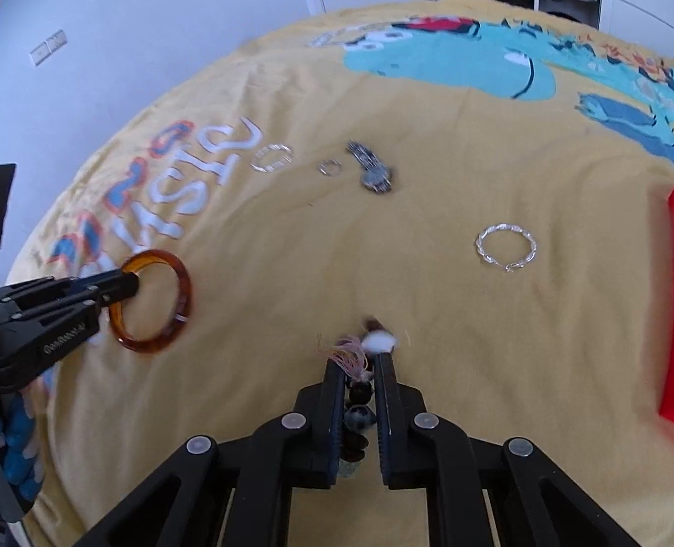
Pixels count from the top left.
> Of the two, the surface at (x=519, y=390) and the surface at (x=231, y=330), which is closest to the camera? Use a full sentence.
Of the surface at (x=231, y=330) and the surface at (x=519, y=390), the one nearer the lens is the surface at (x=519, y=390).
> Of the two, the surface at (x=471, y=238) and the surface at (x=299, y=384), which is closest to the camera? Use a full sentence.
Of the surface at (x=299, y=384) and the surface at (x=471, y=238), the one nearer the lens is the surface at (x=299, y=384).
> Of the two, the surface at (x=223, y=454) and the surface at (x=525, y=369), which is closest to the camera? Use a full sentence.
Of the surface at (x=525, y=369) and the surface at (x=223, y=454), the one nearer the lens is the surface at (x=223, y=454).
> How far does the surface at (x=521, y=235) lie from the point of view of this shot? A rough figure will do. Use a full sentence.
From the look of it, the surface at (x=521, y=235) is 17cm from the camera.
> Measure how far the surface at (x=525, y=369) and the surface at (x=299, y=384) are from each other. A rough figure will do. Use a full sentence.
distance from the surface at (x=525, y=369) to the surface at (x=299, y=384) is roughly 12cm
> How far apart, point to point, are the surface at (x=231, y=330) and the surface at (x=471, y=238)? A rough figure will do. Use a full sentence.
As the crow flies, the surface at (x=231, y=330) to the surface at (x=471, y=238) is 16cm.
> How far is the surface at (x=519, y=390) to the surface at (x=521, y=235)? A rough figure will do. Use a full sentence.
Measured in 3D, the distance from the surface at (x=519, y=390) to the surface at (x=521, y=235) is 10cm.
